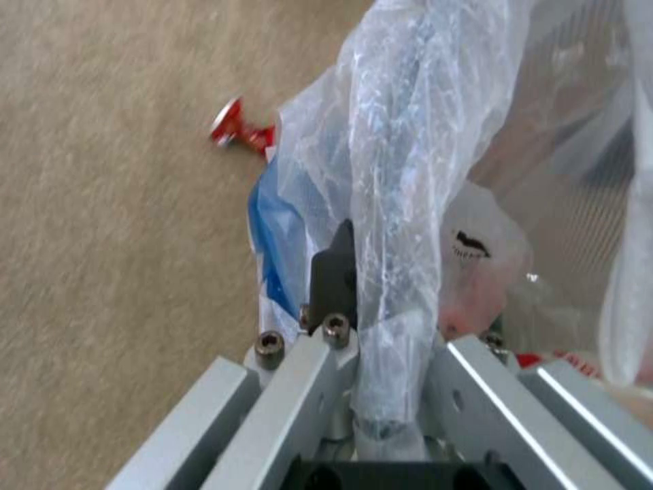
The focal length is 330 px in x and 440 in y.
What's the distance to the spot at (386,288) from the camera position? Tell me briefly.
=> Roughly 3.9in.
camera-to-spot at (260,45) minus camera-to-spot at (414,110)? Tell me briefly.
=> 17.2in behind.
What's the distance to the spot at (162,318) from the camera position? Answer in a sentence.
=> I'd say 14.5in.
What is the depth value of the spot at (39,418)? Tell me briefly.
=> Depth: 12.2in.
